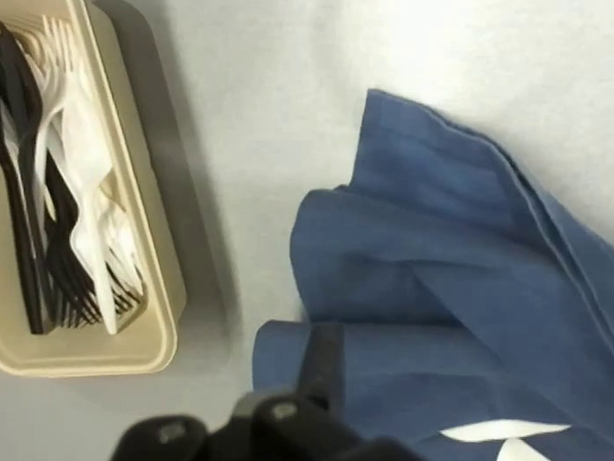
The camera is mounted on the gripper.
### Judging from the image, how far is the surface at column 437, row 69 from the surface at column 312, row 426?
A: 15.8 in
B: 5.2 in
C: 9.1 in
C

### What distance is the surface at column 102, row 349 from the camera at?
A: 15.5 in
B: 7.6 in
A

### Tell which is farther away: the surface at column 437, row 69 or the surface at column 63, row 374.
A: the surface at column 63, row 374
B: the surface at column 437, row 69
A

